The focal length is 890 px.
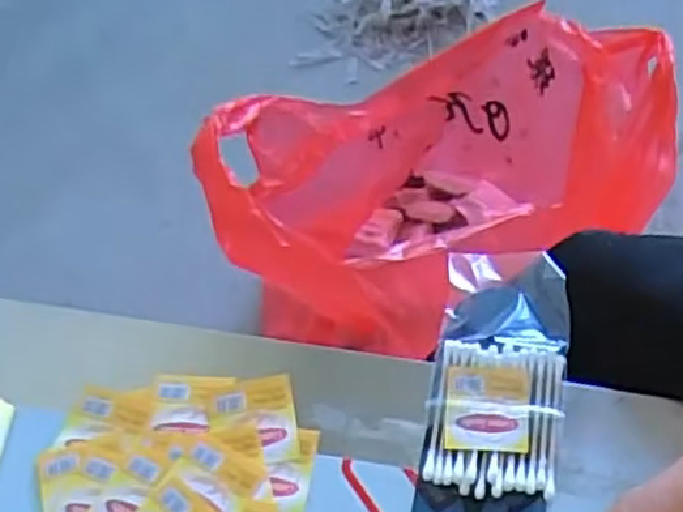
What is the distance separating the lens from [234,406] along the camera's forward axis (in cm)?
43.5

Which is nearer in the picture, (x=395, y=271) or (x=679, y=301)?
(x=679, y=301)

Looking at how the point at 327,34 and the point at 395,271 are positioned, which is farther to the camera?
the point at 327,34

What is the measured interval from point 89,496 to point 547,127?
648mm

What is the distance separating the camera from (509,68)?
0.945 meters

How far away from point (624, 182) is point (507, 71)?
0.231 m

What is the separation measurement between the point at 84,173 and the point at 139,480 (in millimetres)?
798

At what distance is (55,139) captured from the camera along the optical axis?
3.877 ft

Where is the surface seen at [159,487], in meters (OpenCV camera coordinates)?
(-0.081, 0.105, 0.413)

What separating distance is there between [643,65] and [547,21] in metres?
0.109

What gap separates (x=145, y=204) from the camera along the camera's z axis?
45.19 inches

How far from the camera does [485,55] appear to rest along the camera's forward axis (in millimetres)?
910

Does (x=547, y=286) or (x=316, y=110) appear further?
(x=316, y=110)

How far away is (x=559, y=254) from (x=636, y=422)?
10.0cm

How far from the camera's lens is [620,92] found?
804 millimetres

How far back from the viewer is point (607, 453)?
40.3cm

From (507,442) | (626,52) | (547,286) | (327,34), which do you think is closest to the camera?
(507,442)

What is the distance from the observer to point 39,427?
1.441 ft

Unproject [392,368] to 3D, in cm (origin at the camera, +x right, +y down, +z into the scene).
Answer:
(2.6, 5.7, 44.5)

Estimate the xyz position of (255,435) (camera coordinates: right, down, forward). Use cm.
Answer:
(-4.0, 8.5, 42.5)

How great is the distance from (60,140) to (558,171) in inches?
24.78

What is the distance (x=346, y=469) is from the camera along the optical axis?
1.364 ft

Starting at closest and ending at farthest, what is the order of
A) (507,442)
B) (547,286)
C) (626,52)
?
(507,442)
(547,286)
(626,52)
